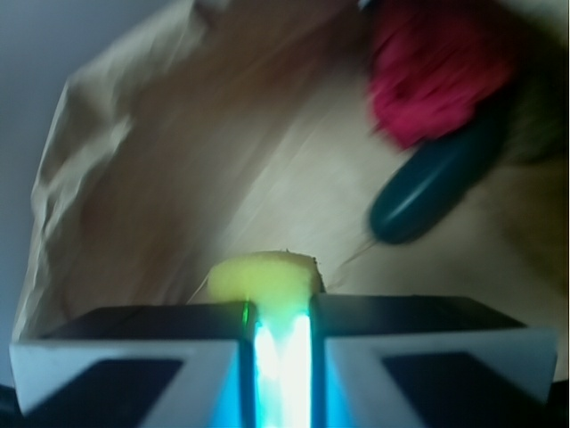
<question>Where along the depth axis is the surface at (290, 240), counting from the camera? Answer in metres. Digits only.</question>
<answer>0.168</answer>
<question>From the viewpoint of this shot, is the surface at (542, 291) under 0.2 metres away? Return a boolean.</question>
<answer>true</answer>
<question>The surface at (533, 144) or the surface at (333, 265), farther from camera?</question>
<answer>surface at (333, 265)</answer>
<question>Depth to the surface at (480, 287), please. Answer in metres. Digits only.</question>
<answer>0.129</answer>
<question>Is the surface at (252, 200) or the surface at (361, 91) the nearer one?</question>
<answer>surface at (361, 91)</answer>
